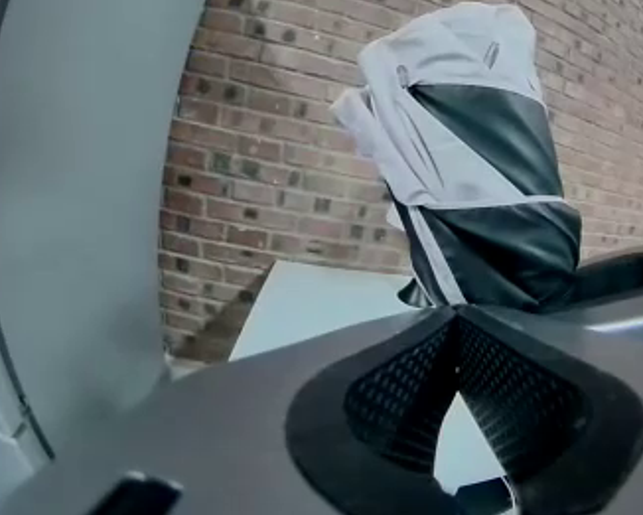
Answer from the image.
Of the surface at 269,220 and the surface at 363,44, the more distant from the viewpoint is the surface at 269,220.
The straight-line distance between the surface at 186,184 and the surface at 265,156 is 22.4 cm.
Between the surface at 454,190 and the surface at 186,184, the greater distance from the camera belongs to the surface at 186,184.
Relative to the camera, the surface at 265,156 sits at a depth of 76.9 cm.
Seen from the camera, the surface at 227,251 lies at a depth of 87.1 cm.
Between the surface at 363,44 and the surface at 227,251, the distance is 65.8 cm.
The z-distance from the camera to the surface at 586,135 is 68.3 cm.
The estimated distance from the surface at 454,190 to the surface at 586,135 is 109.6 cm.
